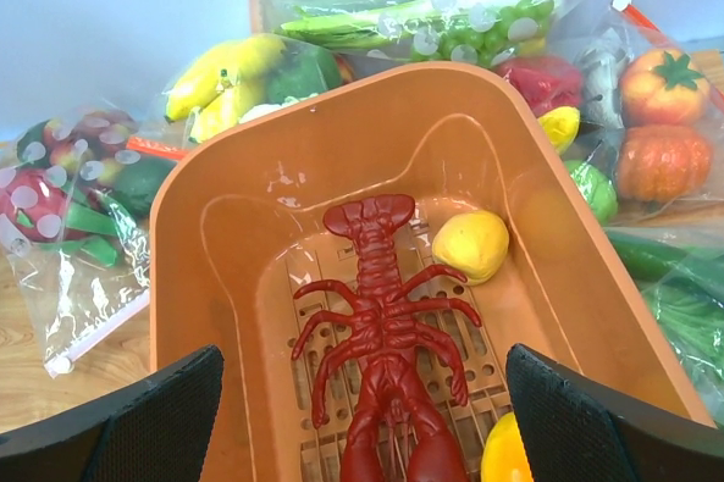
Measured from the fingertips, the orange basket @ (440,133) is twenty-nine centimetres away.
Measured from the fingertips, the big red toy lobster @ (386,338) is twenty-three centimetres away.
